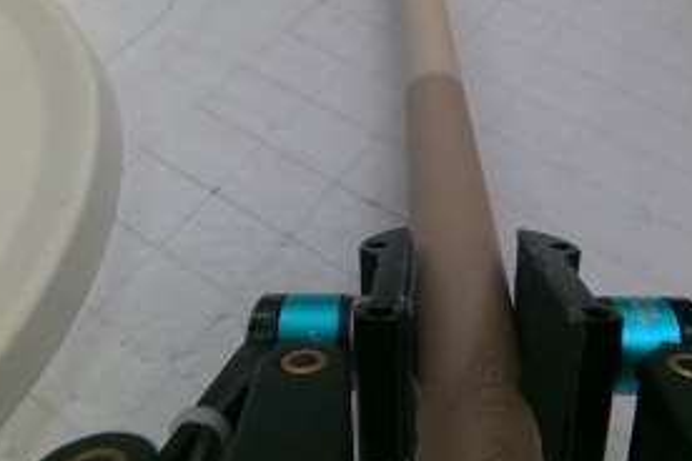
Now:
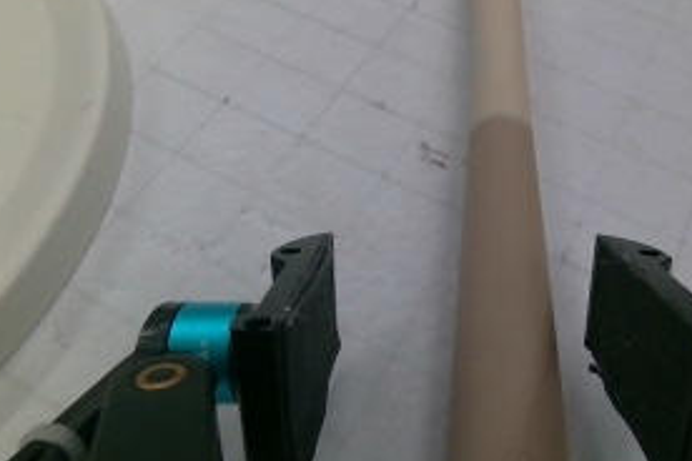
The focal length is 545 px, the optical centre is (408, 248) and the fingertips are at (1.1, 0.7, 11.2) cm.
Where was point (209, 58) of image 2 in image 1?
[203, 142]
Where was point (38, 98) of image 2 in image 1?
[19, 186]
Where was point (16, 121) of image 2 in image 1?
out of view
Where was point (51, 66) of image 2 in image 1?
[36, 150]
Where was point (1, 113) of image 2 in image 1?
out of view
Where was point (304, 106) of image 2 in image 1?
[296, 201]
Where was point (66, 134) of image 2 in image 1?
[42, 228]
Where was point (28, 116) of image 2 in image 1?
[7, 206]
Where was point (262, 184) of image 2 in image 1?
[242, 288]
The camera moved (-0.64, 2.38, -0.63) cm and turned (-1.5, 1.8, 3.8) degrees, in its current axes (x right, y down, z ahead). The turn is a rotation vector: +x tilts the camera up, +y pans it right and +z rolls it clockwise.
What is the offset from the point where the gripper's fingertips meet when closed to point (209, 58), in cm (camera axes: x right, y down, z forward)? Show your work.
Match in image 1: (203, 142)
Lens distortion: small
With the camera's turn undone = (203, 142) rotated by (1.5, -1.8, -3.8) degrees = (175, 140)
Disparity in y = 140 - 58 = 82 px
Pixels from centre = 140 - 248 = -108 px
Depth = (focal length * move down - pixels from centre * move ahead) / disparity = (545 * 2.38 - (-108) * (-0.63)) / 82 = (1297.1 - 68.04) / 82 = 1229.06 / 82 = 15.0 cm
Right of the camera = (x - centre x) * depth / focal length = (209 - 408) * 15.0 / 545 = -5.5 cm
Down from the camera = (y - centre y) * depth / focal length = (58 - 248) * 15.0 / 545 = -5.2 cm
From the fingertips = (right, down, depth) - fingertips = (-5.5, -5.2, 15.0) - (1.1, 0.7, 11.2) = (-6.6, -5.9, 3.8) cm
Is that point where the fingertips would close? no
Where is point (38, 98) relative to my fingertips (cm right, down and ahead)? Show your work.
Match in image 1: (19, 186)
Lens distortion: small
With the camera's turn undone = (19, 186) rotated by (1.5, -1.8, -3.8) degrees = (-12, 197)
Disparity in y = 197 - 98 = 99 px
Pixels from centre = 197 - 248 = -51 px
Depth = (focal length * move down - pixels from centre * move ahead) / disparity = (545 * 2.38 - (-51) * (-0.63)) / 99 = (1297.1 - 32.13) / 99 = 1264.97 / 99 = 12.8 cm
Right of the camera = (x - centre x) * depth / focal length = (38 - 408) * 12.8 / 545 = -8.7 cm
Down from the camera = (y - centre y) * depth / focal length = (98 - 248) * 12.8 / 545 = -3.5 cm
From the fingertips = (right, down, depth) - fingertips = (-8.7, -3.5, 12.8) - (1.1, 0.7, 11.2) = (-9.8, -4.2, 1.6) cm
Is that point where the fingertips would close? no
